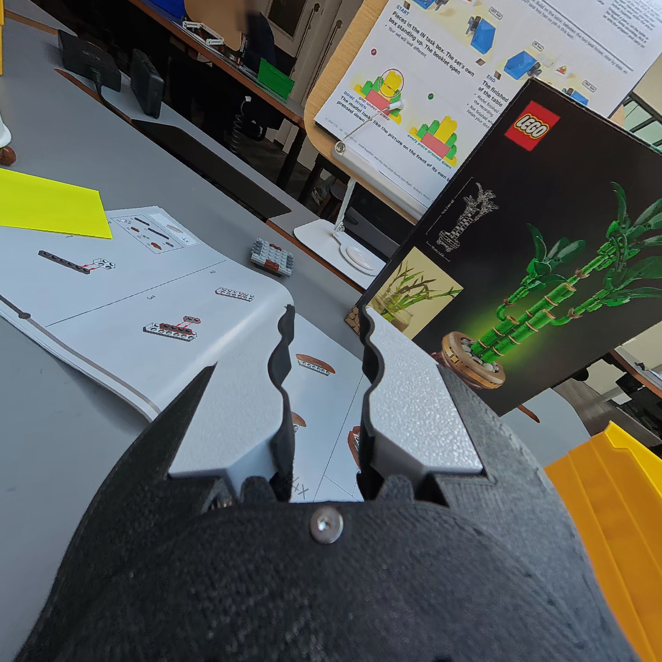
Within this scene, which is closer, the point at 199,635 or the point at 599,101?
the point at 199,635

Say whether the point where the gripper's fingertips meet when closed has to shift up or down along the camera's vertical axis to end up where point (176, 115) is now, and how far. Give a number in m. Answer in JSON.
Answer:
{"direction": "up", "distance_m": 0.404}

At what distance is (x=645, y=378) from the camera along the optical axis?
1545mm

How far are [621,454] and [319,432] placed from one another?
275 mm

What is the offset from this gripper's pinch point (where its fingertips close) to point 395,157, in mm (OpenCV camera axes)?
(83, -206, 196)

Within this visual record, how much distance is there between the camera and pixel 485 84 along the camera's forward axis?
0.325m

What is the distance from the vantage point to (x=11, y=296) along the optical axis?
169 mm

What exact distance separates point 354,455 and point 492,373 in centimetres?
15.9

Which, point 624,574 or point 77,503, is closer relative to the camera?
point 77,503

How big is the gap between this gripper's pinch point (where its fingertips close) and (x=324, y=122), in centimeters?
31.5

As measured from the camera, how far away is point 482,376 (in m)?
0.275

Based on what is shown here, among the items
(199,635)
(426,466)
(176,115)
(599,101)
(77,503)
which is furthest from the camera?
(176,115)

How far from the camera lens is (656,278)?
0.199m

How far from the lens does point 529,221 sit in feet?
0.744

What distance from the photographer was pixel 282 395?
0.269 feet

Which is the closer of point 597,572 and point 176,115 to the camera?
point 597,572

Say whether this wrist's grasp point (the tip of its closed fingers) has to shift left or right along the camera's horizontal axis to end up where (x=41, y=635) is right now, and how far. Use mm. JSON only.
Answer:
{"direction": "left", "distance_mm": 42}

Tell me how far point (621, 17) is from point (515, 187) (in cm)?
28.6

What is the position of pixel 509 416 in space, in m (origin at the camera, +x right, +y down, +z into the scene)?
(0.255, 0.123, 0.398)

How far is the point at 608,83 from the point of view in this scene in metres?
0.308

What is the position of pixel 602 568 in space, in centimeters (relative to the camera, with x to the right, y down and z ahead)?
(21.1, 18.4, 21.6)

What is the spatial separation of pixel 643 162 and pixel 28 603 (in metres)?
0.397

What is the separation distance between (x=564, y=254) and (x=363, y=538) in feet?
0.877

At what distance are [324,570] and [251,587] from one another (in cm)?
1.2

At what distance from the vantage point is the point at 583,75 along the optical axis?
310mm

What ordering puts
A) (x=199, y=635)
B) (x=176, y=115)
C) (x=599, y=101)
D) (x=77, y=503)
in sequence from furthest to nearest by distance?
1. (x=176, y=115)
2. (x=599, y=101)
3. (x=77, y=503)
4. (x=199, y=635)

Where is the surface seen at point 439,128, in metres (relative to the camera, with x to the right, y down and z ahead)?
(0.133, -0.249, 0.340)
